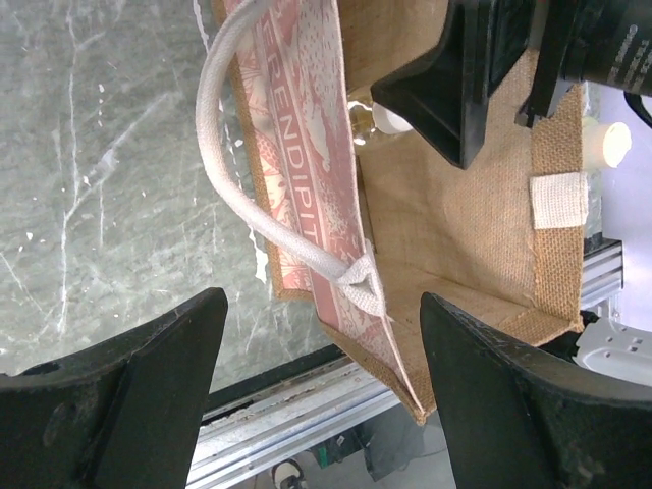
1. From where the camera sits, does point 417,218 lie nearer than point 568,302? Format: JSON
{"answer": false}
2. Depth to point 84,194, please. [centimetres] Format: JSON
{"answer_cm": 35.7}
3. between point 170,386 and point 270,326 which is further from camera
Format: JSON
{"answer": "point 270,326"}
4. how far away is point 270,326 from point 568,302
[centimetres] Format: JSON
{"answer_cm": 29.7}
5. In this picture, how far from the camera is point 166,229, in centimetres? Format: JSON
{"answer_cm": 39.1}
6. how far apart point 84,194 and point 159,253
[centimetres] Format: JSON
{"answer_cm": 8.4}
